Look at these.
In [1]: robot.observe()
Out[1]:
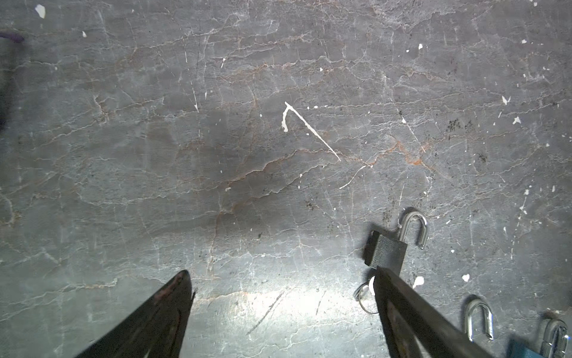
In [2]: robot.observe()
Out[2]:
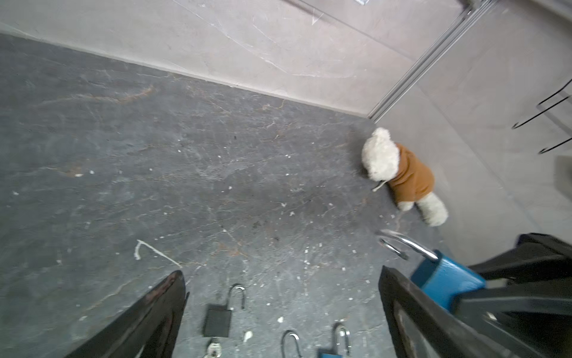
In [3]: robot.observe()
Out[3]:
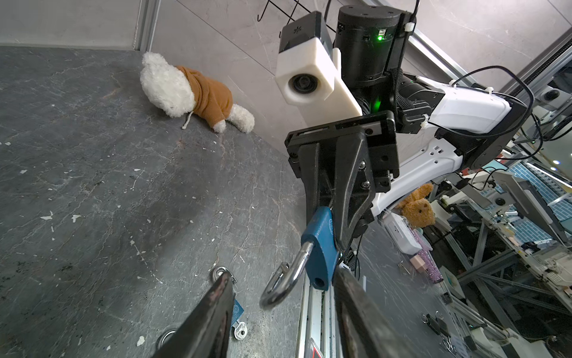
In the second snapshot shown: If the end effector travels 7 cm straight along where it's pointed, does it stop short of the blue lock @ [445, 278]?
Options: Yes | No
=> No
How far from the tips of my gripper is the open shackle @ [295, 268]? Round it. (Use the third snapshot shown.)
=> 1 cm
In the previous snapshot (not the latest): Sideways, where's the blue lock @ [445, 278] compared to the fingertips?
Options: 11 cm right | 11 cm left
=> 11 cm right
